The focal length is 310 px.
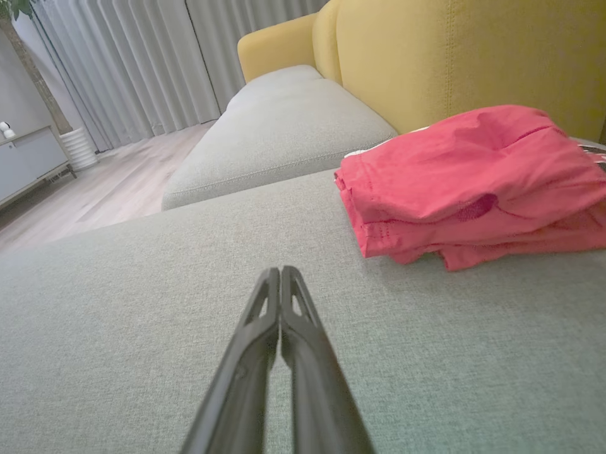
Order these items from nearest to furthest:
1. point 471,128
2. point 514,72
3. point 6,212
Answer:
point 471,128 < point 514,72 < point 6,212

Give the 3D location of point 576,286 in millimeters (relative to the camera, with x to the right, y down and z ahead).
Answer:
(169, 37, 198)

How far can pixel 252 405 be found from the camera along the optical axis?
2.34 inches

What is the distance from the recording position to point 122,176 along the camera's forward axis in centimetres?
239.8

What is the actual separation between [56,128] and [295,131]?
11.104 feet

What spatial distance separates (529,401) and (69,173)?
3888mm

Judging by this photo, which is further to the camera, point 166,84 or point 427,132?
point 166,84

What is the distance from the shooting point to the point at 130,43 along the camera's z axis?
129.81 inches

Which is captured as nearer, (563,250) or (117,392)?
(117,392)

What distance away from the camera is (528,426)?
5.62 inches

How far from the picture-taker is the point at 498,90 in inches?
21.27

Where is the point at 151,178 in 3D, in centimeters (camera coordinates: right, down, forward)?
(-106.6, -34.7, 214.2)

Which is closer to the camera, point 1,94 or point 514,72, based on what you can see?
point 514,72

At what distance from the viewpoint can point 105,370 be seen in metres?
0.205

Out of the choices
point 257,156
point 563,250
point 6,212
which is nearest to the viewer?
point 563,250

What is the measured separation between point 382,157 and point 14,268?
1.678 ft

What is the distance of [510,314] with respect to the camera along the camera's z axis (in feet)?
0.625

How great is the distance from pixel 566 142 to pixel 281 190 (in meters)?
0.290

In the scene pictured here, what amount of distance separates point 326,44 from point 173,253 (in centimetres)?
163.5

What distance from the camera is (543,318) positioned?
185 millimetres

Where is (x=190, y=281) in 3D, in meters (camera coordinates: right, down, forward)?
(-0.102, 0.049, 0.270)

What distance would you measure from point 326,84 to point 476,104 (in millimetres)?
883

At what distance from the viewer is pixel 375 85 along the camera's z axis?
0.900 m
